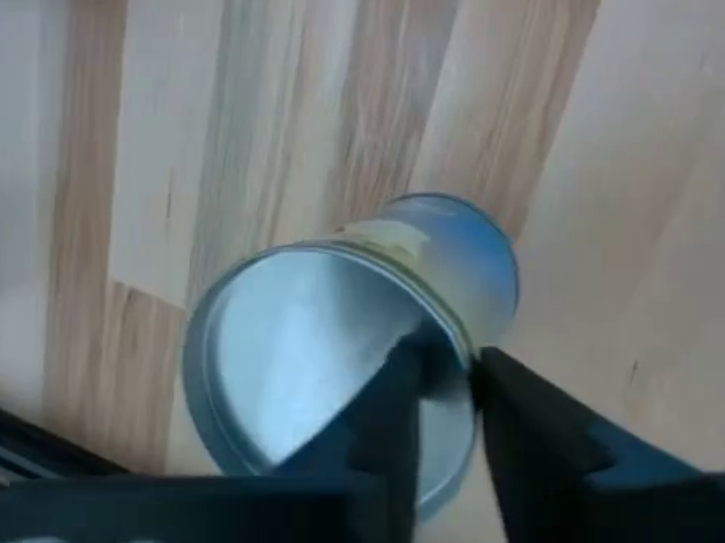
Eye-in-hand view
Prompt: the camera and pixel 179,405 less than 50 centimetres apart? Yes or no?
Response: yes

